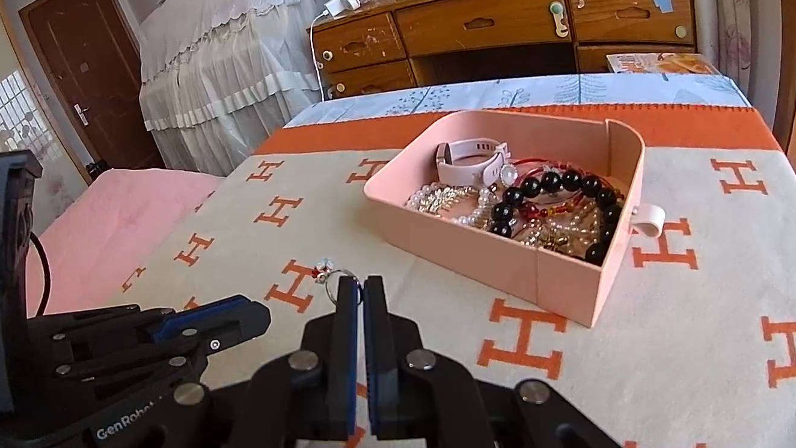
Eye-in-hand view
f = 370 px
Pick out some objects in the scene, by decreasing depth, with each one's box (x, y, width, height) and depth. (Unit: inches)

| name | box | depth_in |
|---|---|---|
| pink smartwatch | [436, 138, 74, 50] | 10.3 |
| pink storage box | [364, 110, 280, 217] | 6.0 |

